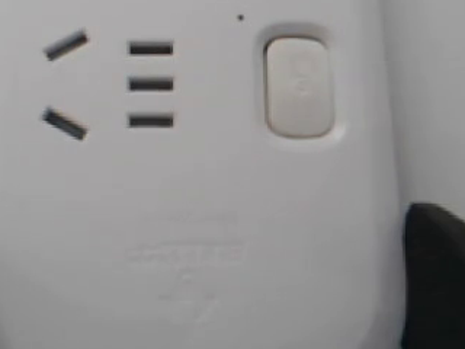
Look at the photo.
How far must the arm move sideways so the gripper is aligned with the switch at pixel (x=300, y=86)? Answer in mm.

Maybe 18 millimetres to the right.

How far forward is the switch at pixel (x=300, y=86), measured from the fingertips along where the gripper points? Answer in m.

About 0.006 metres.

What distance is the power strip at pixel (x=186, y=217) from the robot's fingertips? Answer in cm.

Looks like 1.9 centimetres.

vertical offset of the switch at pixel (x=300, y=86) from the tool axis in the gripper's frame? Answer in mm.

You'd move 34 millimetres up.

